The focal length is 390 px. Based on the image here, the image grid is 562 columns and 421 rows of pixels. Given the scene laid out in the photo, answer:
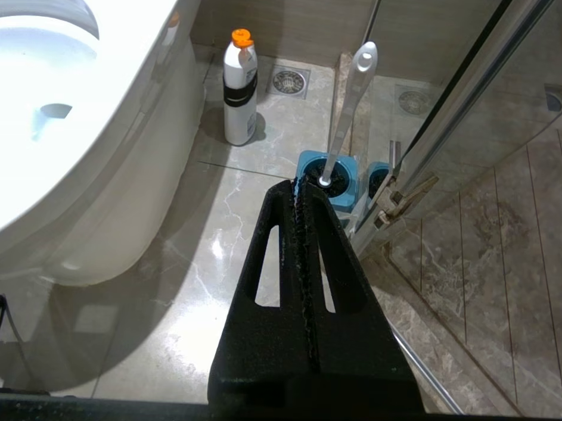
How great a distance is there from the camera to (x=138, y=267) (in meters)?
0.71

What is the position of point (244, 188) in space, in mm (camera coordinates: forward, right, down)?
(804, -80, -47)

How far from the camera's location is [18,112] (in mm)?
559

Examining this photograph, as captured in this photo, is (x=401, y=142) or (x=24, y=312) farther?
(x=24, y=312)

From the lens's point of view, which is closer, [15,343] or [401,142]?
[401,142]

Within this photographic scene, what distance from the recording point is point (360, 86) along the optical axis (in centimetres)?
43.1

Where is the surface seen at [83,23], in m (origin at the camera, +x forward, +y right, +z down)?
(0.501, -0.268, -0.253)

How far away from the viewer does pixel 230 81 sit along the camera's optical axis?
68.0 cm

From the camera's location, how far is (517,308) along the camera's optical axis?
71.7 centimetres

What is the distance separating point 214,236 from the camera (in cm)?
74.9

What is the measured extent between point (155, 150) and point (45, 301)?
1.125ft

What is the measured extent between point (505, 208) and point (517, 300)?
19.6cm

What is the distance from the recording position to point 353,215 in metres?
0.62

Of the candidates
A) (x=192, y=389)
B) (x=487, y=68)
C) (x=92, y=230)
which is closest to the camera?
(x=487, y=68)

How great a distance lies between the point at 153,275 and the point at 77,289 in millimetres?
141

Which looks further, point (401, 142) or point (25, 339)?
point (25, 339)

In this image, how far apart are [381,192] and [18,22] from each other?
1.788 ft

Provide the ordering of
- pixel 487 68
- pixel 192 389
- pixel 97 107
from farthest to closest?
pixel 192 389, pixel 97 107, pixel 487 68

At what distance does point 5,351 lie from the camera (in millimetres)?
626

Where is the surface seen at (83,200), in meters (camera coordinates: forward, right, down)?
(0.414, -0.221, -0.011)

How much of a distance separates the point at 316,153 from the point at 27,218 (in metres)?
0.45

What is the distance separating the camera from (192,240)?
29.16 inches

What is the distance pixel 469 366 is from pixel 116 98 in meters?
0.66
